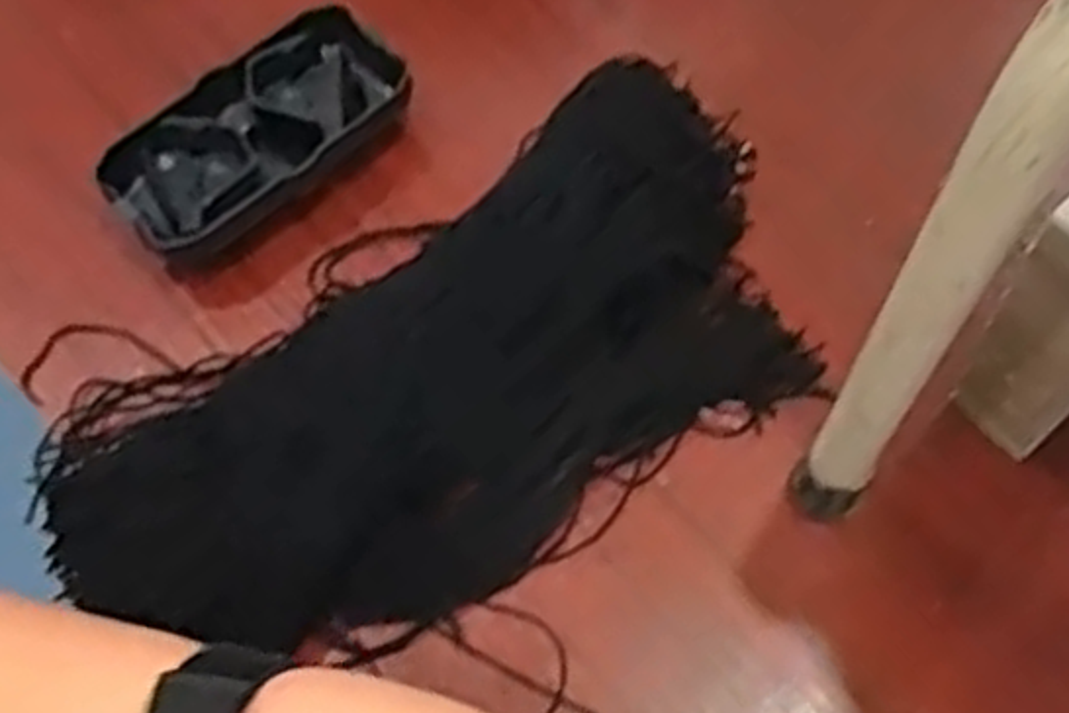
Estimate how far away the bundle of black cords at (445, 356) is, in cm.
43.1
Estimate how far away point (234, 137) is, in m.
0.45
